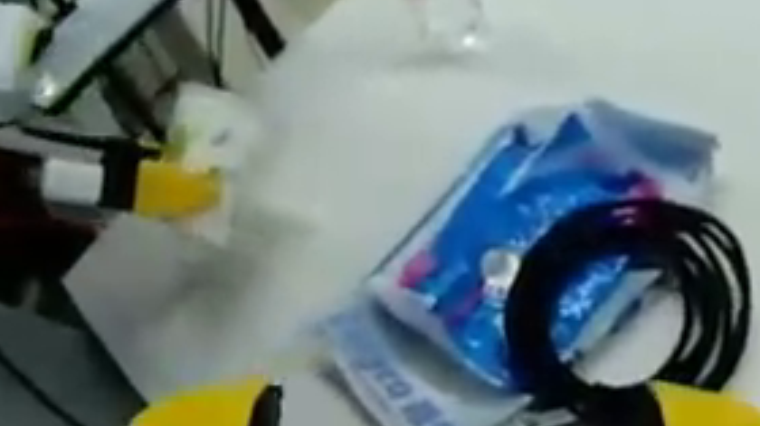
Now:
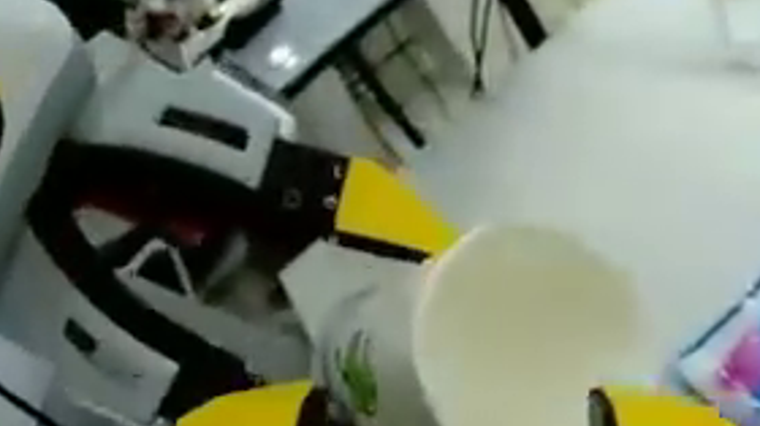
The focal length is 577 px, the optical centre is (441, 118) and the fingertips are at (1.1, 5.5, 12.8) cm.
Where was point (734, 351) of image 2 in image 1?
[406, 269]
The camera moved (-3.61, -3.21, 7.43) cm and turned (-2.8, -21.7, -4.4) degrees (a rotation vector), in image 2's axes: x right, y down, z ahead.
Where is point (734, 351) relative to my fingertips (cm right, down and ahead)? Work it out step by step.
Match in image 1: (406, 269)
Lens distortion: too large to triangulate
Depth by eye: about 20.4 cm
Right of the camera: about 12.2 cm
Down from the camera: about 9.7 cm
Offset = (right, down, depth) - fingertips = (12.2, 9.7, 20.4) - (1.1, 5.5, 12.8) = (11.1, 4.2, 7.6) cm
Is that point where the fingertips would close? no
